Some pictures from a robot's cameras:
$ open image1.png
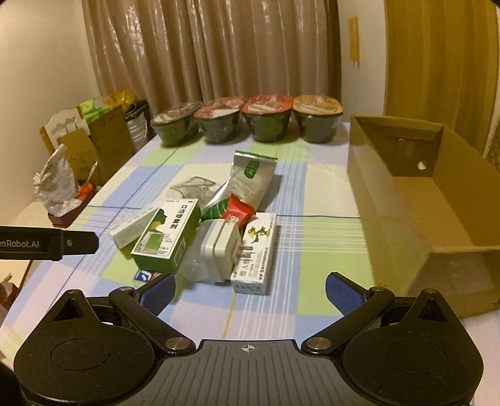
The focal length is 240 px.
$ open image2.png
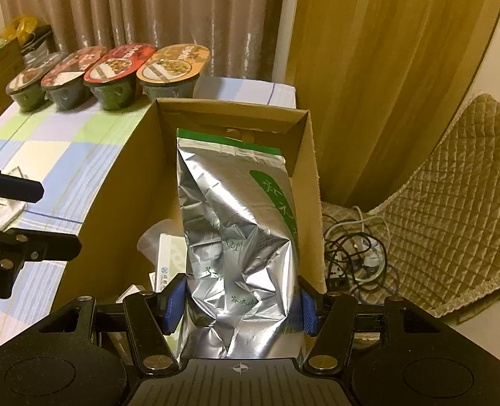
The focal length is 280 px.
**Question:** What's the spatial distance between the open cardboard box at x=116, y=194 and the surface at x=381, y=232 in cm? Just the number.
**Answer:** 76.2

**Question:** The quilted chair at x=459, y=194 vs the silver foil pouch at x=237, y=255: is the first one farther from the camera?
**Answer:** yes

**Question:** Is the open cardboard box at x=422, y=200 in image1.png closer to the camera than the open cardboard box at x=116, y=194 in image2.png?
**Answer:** no

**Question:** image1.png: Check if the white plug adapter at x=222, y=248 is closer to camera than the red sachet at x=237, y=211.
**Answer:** yes

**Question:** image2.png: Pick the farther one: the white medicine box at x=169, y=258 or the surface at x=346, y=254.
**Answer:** surface at x=346, y=254

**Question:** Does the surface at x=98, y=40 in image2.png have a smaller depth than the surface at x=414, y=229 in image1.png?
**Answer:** no

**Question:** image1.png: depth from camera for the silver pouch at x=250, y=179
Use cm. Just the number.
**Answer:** 39.0

